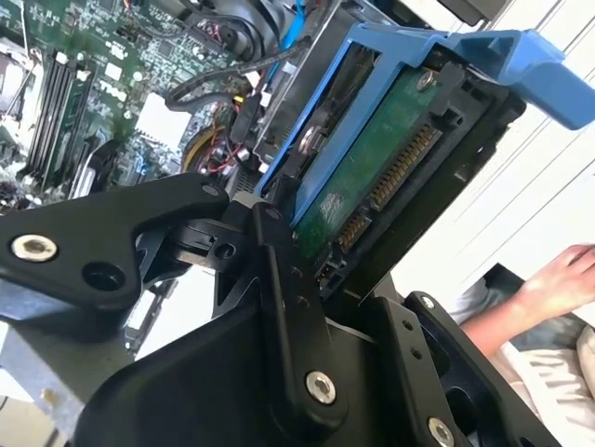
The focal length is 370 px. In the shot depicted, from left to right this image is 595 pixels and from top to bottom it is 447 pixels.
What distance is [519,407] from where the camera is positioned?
0.09m

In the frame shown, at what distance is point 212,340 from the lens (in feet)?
0.24

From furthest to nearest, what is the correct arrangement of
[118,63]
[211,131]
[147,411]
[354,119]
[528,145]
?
[528,145]
[118,63]
[211,131]
[354,119]
[147,411]

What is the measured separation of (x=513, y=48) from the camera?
0.242ft

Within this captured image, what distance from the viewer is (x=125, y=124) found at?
38.1 cm

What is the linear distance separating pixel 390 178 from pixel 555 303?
664 mm

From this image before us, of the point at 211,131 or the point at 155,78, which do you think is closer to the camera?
the point at 211,131

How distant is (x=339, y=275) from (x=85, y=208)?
0.07 m

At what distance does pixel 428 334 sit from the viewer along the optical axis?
0.11m

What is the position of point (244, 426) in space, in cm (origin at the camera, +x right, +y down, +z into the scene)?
(-0.8, 3.4, 6.1)

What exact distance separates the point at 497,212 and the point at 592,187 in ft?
0.56

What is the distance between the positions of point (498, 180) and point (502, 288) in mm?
371

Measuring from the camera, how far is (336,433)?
6.7cm

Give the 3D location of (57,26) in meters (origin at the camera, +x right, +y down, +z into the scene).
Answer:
(-0.222, -0.181, 0.337)

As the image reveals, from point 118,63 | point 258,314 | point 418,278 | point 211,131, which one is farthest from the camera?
point 418,278

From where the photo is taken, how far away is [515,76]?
0.246ft

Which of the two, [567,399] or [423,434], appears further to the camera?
[567,399]

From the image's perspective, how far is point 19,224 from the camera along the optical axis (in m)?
0.07

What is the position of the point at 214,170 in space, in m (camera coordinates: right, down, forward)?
(-0.086, -0.053, 0.386)

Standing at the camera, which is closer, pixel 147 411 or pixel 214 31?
pixel 147 411

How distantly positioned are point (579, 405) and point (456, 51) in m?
0.82

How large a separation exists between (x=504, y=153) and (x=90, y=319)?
0.44 metres

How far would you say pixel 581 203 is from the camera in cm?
51.4
